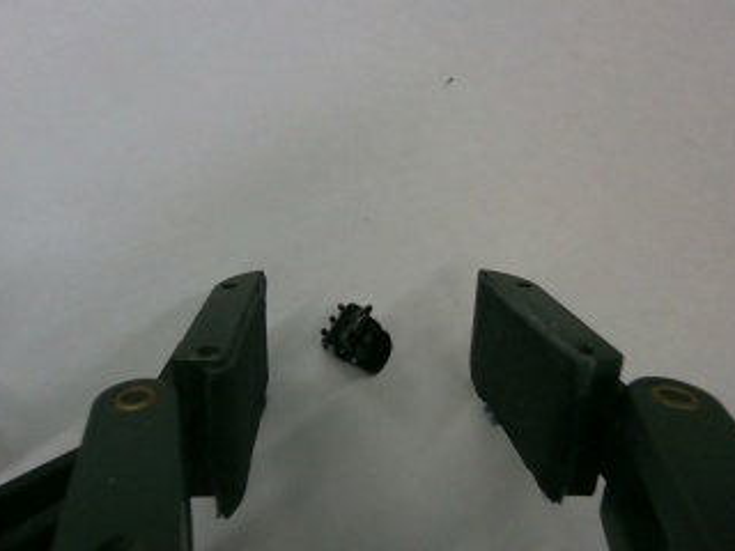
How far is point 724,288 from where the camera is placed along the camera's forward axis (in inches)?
5.35

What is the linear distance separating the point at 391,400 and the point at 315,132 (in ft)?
0.264

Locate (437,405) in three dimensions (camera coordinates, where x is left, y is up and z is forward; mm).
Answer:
(-16, -29, 113)

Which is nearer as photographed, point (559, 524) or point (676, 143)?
point (559, 524)

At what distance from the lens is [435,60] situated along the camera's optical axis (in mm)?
164

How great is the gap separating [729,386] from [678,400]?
7.2 centimetres

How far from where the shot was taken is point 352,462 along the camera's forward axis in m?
0.106

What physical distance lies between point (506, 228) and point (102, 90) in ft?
0.415

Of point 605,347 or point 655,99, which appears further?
point 655,99

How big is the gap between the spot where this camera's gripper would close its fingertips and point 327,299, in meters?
0.015

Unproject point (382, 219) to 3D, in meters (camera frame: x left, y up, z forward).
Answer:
(-0.004, 0.015, 0.134)

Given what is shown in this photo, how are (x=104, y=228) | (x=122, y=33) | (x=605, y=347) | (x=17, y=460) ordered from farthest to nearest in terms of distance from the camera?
(x=122, y=33) → (x=104, y=228) → (x=17, y=460) → (x=605, y=347)

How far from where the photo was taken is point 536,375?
7.8 centimetres

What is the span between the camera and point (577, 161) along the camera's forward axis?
151mm

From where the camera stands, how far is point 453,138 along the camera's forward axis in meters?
0.150

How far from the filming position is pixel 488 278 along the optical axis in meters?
0.095

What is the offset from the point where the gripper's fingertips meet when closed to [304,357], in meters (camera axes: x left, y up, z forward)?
(0.017, -0.013, 0.002)

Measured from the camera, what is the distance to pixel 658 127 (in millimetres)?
160

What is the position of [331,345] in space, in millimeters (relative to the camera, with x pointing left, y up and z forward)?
(9, -16, 117)

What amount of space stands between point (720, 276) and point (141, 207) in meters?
0.154

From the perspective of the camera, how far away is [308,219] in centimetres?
13.2

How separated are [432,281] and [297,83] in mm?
77

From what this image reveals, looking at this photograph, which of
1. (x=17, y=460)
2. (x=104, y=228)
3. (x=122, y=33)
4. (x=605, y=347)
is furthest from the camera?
(x=122, y=33)

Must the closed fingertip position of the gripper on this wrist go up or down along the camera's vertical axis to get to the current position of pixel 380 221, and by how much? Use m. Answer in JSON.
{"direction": "up", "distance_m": 0.021}

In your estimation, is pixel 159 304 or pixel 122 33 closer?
pixel 159 304

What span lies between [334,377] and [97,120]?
0.339 ft

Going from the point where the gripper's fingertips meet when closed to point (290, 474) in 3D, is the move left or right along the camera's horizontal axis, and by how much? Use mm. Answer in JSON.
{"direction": "left", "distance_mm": 18}
